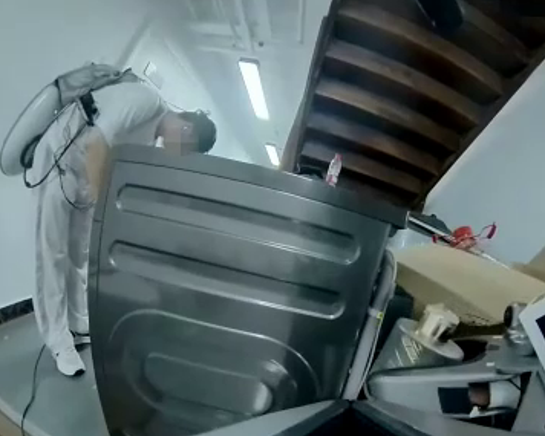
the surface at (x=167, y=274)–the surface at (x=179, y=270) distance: 2.4cm.
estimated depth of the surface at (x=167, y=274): 38.2cm.
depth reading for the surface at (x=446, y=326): 12.6cm.
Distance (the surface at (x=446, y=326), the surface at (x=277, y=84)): 355.5cm.
